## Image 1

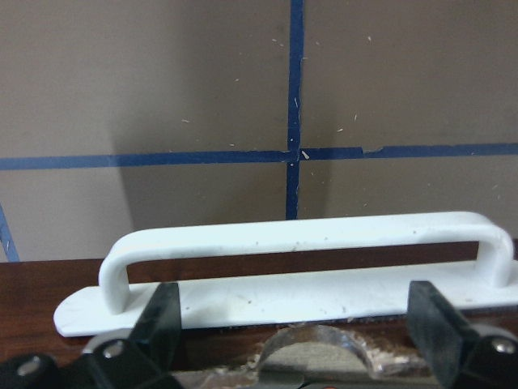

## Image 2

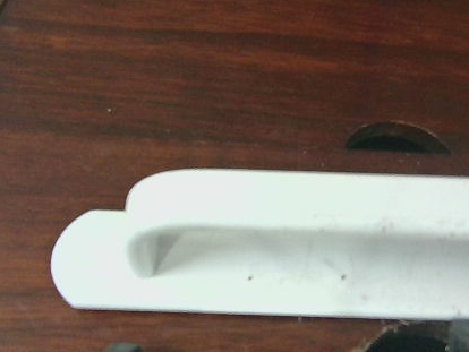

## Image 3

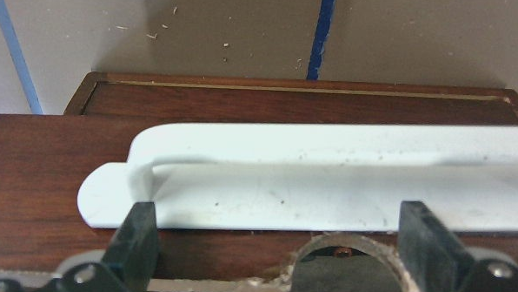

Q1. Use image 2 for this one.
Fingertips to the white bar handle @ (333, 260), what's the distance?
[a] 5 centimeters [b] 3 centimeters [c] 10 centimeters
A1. [b] 3 centimeters

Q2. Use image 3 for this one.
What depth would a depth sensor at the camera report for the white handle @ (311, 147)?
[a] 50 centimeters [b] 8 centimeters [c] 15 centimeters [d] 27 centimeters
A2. [c] 15 centimeters

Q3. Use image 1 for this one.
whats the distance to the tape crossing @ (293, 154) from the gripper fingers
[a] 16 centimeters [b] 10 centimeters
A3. [a] 16 centimeters

